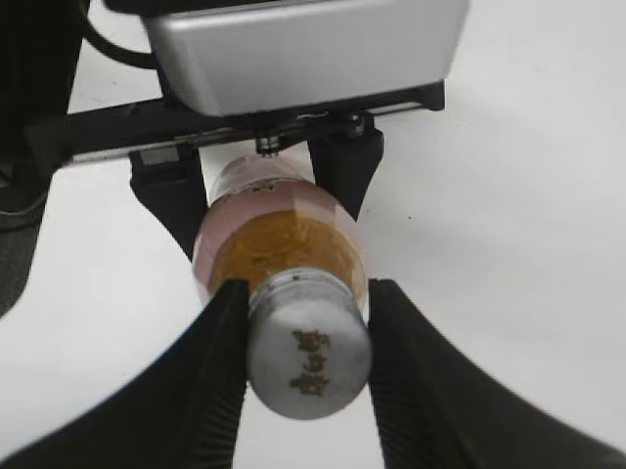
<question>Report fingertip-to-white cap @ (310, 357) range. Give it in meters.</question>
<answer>0.020 metres</answer>
